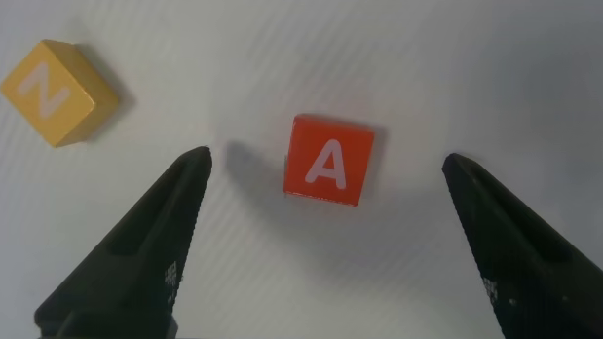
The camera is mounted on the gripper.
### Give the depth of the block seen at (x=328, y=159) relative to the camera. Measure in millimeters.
~117 millimetres

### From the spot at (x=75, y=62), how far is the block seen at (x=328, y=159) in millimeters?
~106 millimetres

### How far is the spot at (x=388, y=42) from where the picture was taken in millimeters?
~121 millimetres

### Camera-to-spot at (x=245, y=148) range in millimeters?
~136 millimetres

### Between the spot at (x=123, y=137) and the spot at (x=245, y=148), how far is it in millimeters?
~55 millimetres

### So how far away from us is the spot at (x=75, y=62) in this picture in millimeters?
~123 millimetres

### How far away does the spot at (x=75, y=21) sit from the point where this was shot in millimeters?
~129 millimetres

